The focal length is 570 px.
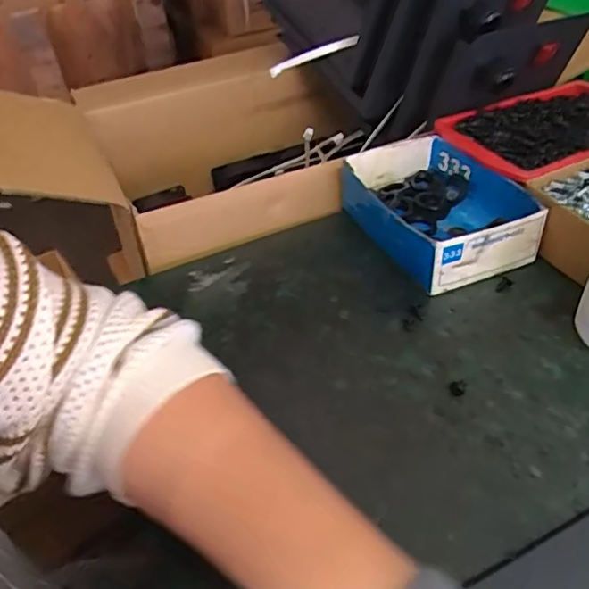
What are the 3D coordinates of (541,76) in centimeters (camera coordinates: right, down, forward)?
(26.1, -23.1, 60.3)

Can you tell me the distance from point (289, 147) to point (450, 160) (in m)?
0.29

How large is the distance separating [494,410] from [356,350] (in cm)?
10.3

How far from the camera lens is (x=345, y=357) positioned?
16.20 inches

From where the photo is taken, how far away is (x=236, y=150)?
80.8cm

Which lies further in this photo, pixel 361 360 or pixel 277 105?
pixel 277 105

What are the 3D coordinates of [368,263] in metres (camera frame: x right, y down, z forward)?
(0.064, -0.027, 0.493)

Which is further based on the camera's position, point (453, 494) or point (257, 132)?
point (257, 132)

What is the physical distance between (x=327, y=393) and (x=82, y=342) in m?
0.18

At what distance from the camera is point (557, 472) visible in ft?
1.08

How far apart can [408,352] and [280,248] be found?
0.17m

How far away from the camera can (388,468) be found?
1.148ft

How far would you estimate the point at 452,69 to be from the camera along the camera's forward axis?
0.61m

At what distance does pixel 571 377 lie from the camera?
38.4 centimetres

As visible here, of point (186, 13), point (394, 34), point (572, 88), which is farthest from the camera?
point (186, 13)

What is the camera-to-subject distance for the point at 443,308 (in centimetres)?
43.9

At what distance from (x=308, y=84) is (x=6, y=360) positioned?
587 mm

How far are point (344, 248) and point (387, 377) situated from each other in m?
0.16

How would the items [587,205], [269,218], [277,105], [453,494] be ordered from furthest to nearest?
[277,105], [269,218], [587,205], [453,494]

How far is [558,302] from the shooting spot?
43.2cm

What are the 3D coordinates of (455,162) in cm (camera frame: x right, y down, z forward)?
(15.2, -12.4, 53.8)

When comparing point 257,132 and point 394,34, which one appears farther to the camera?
point 257,132

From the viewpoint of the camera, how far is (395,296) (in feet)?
1.49
